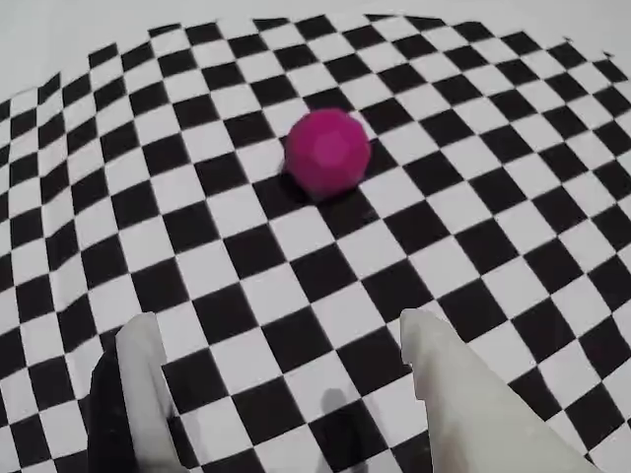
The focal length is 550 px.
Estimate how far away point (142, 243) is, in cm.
20.3
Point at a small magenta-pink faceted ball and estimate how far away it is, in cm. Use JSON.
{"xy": [327, 150], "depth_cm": 19.7}
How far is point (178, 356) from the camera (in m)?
0.181
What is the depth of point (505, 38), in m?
0.280
